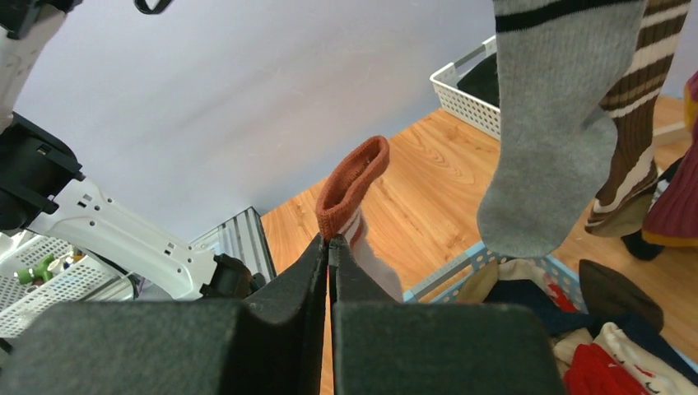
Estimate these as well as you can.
the spot at pixel (463,194) behind the grey sock at (543,156) (depth) (metres): 0.324
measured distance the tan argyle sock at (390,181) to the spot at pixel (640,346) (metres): No tan argyle sock visible.
camera distance difference the red-cuffed sock at (355,177) vs the spot at pixel (298,274) (metres): 0.057
